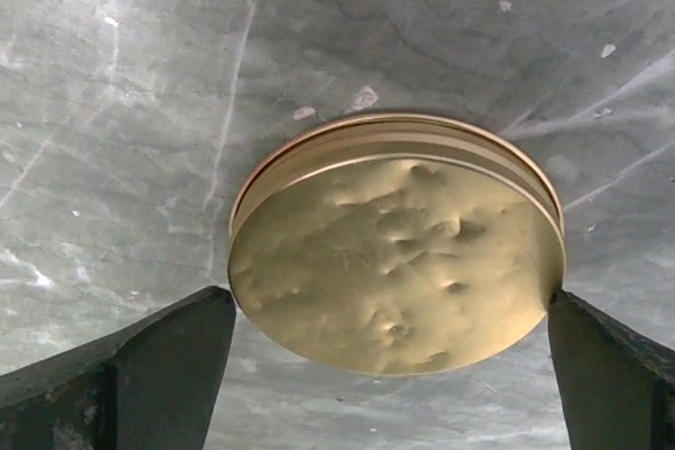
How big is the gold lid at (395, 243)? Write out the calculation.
True size ≈ 7.8 cm
Edges: (231, 243), (564, 243)
Size in the image = 564 - 231 = 333 px
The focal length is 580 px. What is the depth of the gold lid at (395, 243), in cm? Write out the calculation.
Depth = focal length × true size / size in the image = 580 × 7.8 / 333 = 13.6 cm
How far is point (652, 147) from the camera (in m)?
0.130
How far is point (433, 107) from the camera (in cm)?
12.1
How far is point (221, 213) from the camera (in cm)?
14.0
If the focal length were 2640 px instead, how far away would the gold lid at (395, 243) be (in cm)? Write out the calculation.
Depth = focal length × true size / size in the image = 2640 × 7.8 / 333 = 61.8 cm
